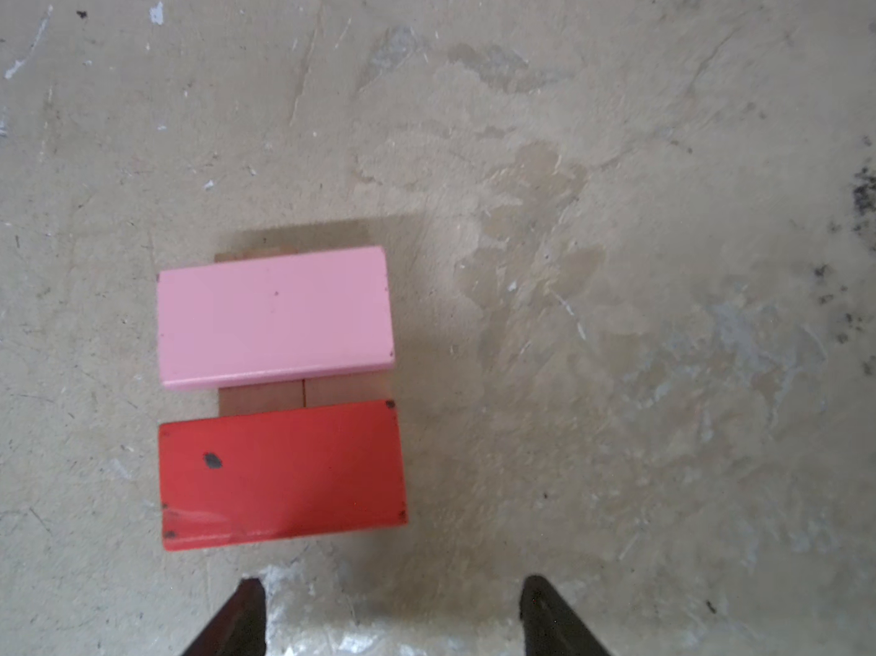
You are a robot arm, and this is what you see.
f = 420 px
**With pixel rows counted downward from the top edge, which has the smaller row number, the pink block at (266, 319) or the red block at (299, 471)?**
The pink block.

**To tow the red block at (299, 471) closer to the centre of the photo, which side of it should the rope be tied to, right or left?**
Right.

